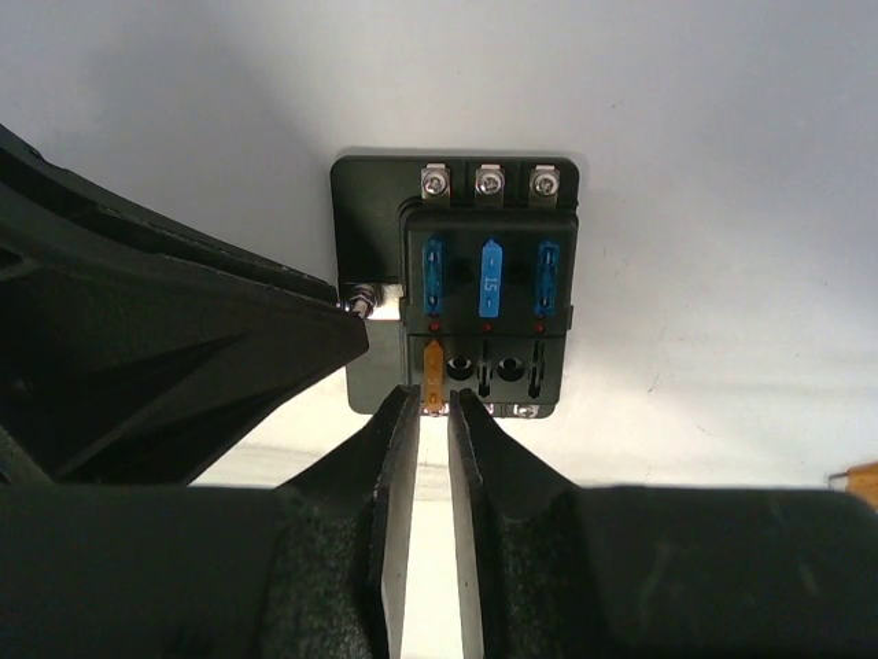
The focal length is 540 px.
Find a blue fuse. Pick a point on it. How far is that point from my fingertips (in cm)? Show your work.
Where the fingertips would meet: pixel (422, 398), depth ≈ 14.9 cm
Blue fuse: pixel (491, 253), depth ≈ 14.6 cm
Forward = object depth - fingertip depth = 14.6 - 14.9 = -0.3 cm
Right of the fingertips ≈ 1.9 cm
Down from the fingertips ≈ -4.0 cm
Distance = √(forward² + right² + down²) = √((-0.3)² + 1.9² + (-4.0)²) = 4.4 cm
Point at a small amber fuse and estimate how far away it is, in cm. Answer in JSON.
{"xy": [434, 356], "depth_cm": 16.4}
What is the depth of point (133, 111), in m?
0.156
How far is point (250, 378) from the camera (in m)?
0.134
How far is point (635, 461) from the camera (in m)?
0.197
